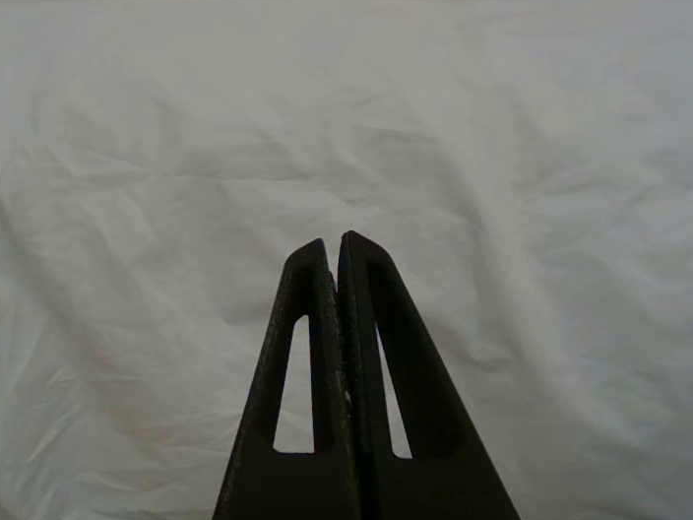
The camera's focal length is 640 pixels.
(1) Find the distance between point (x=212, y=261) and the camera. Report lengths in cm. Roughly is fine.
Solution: 42 cm
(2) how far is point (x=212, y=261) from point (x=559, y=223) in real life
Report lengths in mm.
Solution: 223 mm
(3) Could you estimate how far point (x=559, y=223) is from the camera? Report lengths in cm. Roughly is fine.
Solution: 42 cm
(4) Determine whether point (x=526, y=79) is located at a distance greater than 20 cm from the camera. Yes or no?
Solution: yes
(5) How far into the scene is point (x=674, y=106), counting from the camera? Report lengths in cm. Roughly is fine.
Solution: 44 cm
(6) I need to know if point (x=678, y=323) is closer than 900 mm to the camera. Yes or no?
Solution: yes
